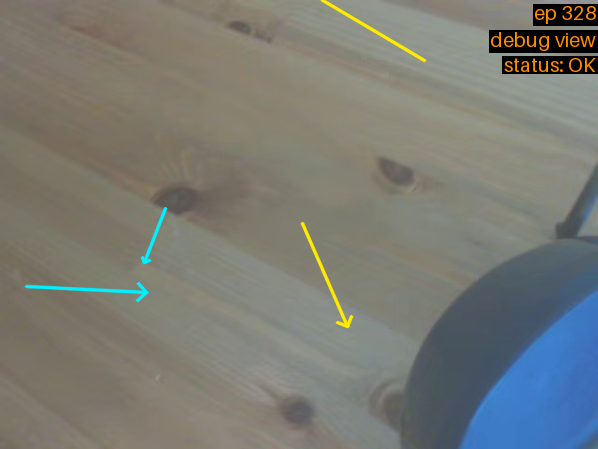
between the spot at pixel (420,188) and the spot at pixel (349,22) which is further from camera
the spot at pixel (349,22)
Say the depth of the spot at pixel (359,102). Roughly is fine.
approx. 36 cm
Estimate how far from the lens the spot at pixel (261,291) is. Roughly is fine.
approx. 33 cm
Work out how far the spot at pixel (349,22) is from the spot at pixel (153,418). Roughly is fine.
approx. 28 cm
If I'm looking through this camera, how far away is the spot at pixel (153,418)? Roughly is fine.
approx. 32 cm
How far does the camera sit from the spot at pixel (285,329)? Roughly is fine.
approx. 32 cm
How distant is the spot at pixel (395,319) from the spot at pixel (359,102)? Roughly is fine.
approx. 14 cm
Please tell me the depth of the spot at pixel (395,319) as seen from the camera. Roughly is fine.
approx. 31 cm
